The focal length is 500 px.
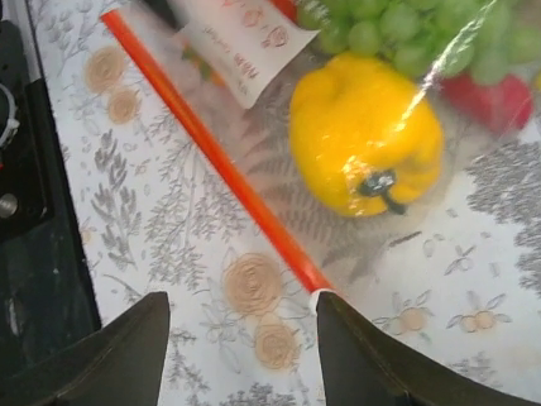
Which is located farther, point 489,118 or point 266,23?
point 489,118

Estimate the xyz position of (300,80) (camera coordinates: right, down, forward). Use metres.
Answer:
(0.015, -0.064, 0.269)

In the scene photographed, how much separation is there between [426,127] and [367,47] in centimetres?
5.0

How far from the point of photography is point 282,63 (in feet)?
0.83

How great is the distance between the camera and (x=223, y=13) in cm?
27.0

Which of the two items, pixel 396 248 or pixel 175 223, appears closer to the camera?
pixel 396 248

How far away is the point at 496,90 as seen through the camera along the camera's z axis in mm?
267

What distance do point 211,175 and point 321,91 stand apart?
11.2 centimetres

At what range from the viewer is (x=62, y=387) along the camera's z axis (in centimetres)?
7.5

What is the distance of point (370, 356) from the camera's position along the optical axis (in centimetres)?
9.4

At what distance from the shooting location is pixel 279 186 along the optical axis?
1.060ft

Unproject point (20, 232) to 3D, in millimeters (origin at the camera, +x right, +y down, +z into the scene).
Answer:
(-198, 23, 382)

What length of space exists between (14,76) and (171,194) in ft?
0.65

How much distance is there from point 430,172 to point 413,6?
0.08 m

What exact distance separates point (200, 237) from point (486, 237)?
0.571ft

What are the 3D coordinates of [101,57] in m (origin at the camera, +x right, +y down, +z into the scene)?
(-0.136, -0.116, 0.400)

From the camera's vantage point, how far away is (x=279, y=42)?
0.26 m

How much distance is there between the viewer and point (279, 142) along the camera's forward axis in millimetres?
332

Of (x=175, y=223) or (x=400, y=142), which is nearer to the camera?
(x=400, y=142)

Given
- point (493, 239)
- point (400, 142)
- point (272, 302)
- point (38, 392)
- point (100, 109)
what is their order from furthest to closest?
point (100, 109)
point (272, 302)
point (493, 239)
point (400, 142)
point (38, 392)

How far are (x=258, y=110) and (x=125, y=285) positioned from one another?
0.15 metres

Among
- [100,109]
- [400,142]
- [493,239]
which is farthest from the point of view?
[100,109]

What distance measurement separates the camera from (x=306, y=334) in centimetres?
29.3
